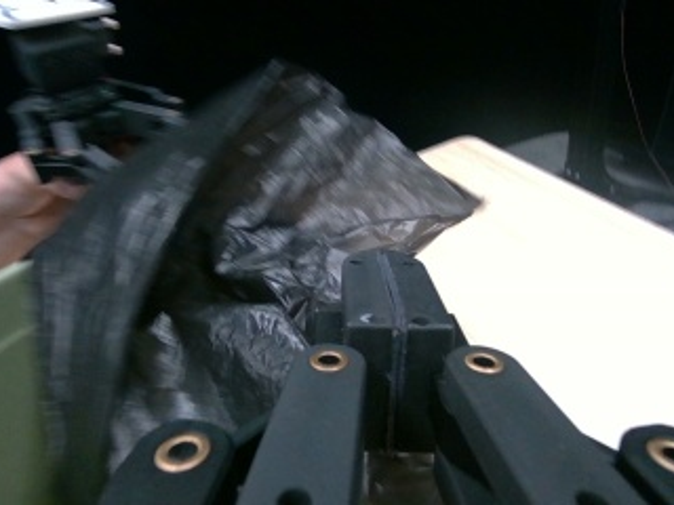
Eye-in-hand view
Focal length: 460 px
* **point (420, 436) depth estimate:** 83 millimeters
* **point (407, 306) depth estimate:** 87 millimeters
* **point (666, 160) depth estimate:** 1429 millimeters
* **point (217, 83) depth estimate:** 1100 millimeters
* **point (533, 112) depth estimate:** 1496 millimeters
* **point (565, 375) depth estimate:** 338 millimeters
